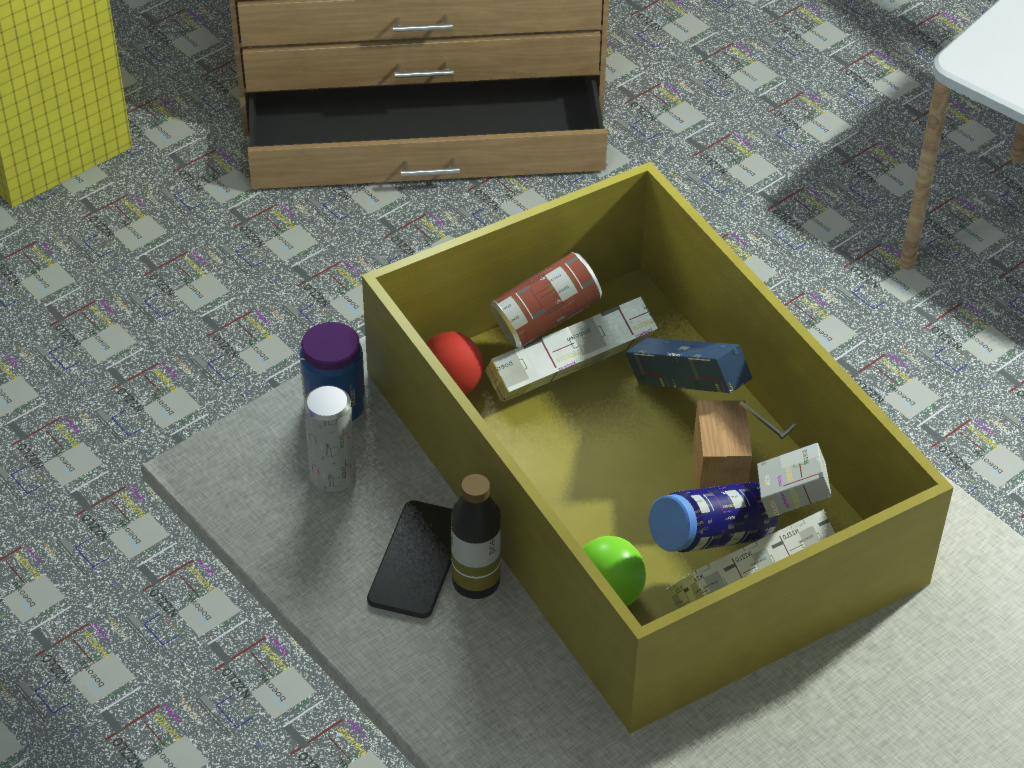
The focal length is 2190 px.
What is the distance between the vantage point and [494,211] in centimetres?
403.6

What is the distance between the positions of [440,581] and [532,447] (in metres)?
0.229

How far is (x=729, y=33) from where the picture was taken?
173.03 inches

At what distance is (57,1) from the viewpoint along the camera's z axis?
12.497 ft

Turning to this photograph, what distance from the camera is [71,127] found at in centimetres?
400.7

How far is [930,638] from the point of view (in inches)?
95.09

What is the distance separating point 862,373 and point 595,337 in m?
1.220

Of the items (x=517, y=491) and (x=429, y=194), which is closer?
(x=517, y=491)

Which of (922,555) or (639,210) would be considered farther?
(639,210)

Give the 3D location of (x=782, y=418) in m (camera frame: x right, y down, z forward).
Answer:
(0.322, 0.041, 2.609)

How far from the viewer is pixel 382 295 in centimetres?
252.9

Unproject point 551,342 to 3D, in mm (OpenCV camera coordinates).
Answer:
(48, -50, 2641)

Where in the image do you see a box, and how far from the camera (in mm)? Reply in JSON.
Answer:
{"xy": [689, 365], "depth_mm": 2551}

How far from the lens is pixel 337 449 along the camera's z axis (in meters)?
2.490

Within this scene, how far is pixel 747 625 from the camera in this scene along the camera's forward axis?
7.561 feet

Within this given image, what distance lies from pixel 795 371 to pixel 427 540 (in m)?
0.468

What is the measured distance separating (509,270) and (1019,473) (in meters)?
1.302
